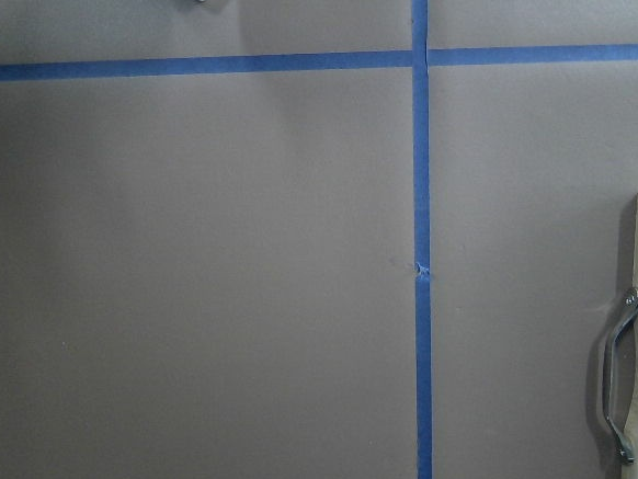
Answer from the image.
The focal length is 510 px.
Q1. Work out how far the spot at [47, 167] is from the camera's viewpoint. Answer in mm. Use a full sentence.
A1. The image puts the spot at [47, 167] at a depth of 324 millimetres.

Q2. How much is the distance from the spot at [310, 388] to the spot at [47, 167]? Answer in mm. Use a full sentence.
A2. Between the spot at [310, 388] and the spot at [47, 167], the distance is 220 millimetres.

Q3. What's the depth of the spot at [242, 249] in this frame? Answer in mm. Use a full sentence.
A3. Judging by eye, the spot at [242, 249] is 328 millimetres from the camera.

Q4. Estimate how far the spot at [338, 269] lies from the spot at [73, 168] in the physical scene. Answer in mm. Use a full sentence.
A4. The estimated distance from the spot at [338, 269] to the spot at [73, 168] is 179 millimetres.

